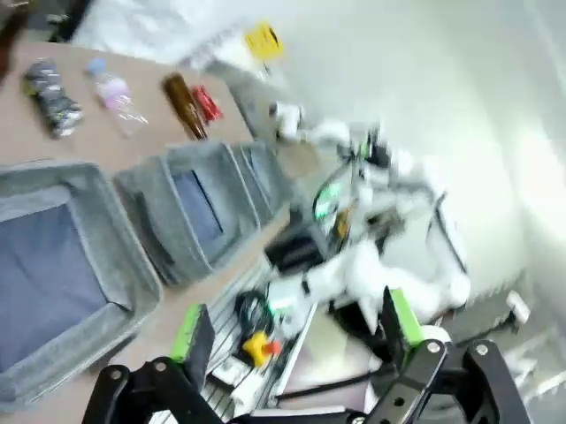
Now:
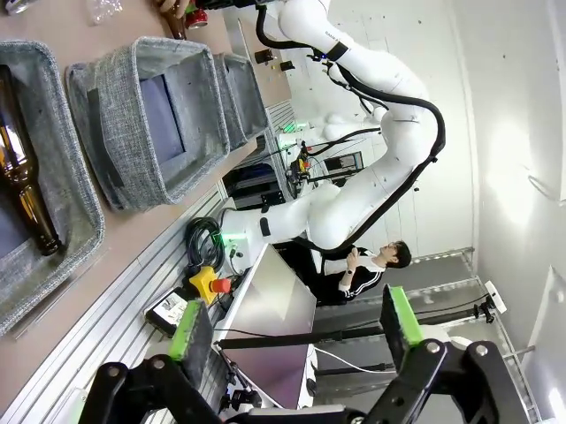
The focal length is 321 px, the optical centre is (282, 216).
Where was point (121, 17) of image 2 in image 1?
[148, 127]
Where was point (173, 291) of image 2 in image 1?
[230, 356]
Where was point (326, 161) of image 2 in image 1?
[366, 221]
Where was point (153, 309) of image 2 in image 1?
[212, 371]
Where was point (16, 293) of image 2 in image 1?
[95, 344]
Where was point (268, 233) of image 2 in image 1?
[309, 292]
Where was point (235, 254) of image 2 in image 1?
[284, 320]
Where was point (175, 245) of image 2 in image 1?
[227, 316]
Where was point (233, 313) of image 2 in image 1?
[288, 372]
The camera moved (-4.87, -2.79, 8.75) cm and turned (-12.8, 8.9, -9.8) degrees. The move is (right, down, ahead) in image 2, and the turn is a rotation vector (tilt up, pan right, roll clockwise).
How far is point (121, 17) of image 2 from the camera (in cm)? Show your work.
In image 1: (148, 127)
Lens distortion: too large to triangulate
Depth ~ 43.6 cm
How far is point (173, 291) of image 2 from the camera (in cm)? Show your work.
In image 1: (230, 356)
Lens distortion: too large to triangulate
Depth ~ 69.8 cm
